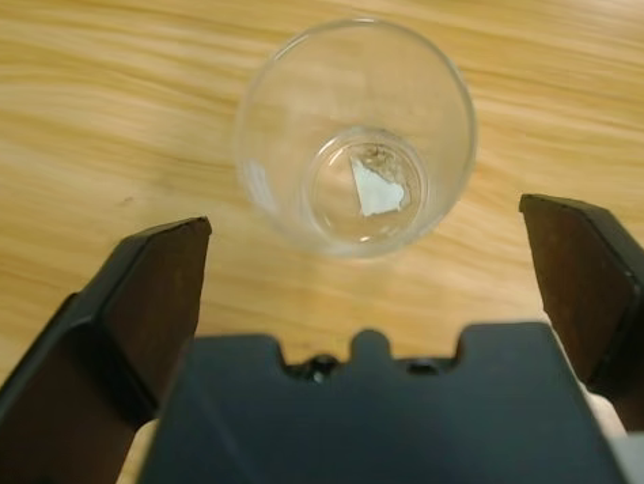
Prompt: Determine whether the spot at pixel (374, 442) or the spot at pixel (91, 401) is closer to the camera.
Response: spot at pixel (374, 442)

Prompt: What distance separates the spot at pixel (341, 242) from the camera? Answer in millimetres. A rough figure will do. Digits only.
Response: 202

Prompt: Identify the one closer to the camera: the spot at pixel (417, 290) or the spot at pixel (106, 419).
Response: spot at pixel (106, 419)

Prompt: Are the camera and the spot at pixel (246, 53) more than 110 mm apart? Return a boolean.
Response: True

